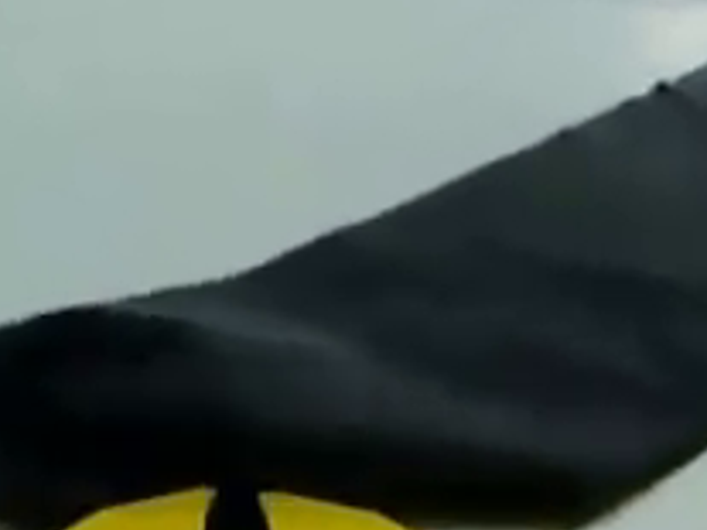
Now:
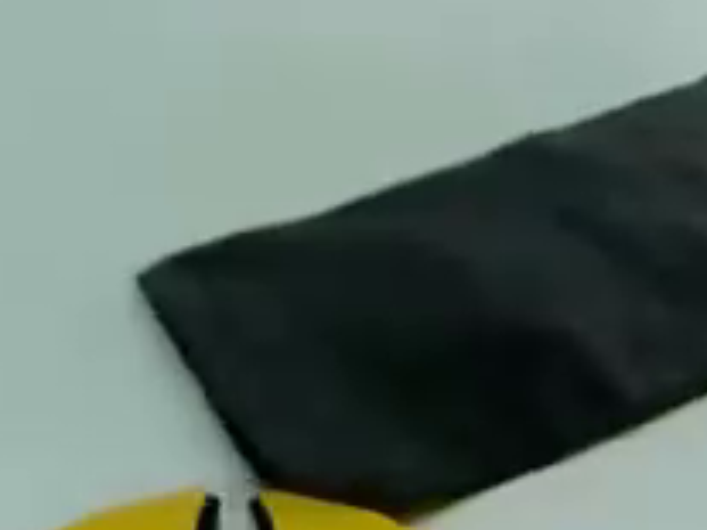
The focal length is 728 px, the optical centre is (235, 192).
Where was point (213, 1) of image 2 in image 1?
[20, 91]
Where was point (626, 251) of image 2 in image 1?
[464, 379]
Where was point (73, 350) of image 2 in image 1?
out of view
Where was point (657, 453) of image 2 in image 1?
out of view
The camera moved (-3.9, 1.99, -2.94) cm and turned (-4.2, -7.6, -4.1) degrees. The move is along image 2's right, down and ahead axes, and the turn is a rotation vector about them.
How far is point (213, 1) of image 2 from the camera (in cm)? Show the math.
In image 1: (20, 91)
Lens distortion: too large to triangulate
Estimated depth ≈ 35.0 cm
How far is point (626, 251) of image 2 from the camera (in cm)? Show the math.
In image 1: (464, 379)
Lens distortion: too large to triangulate
Estimated depth ≈ 18.4 cm
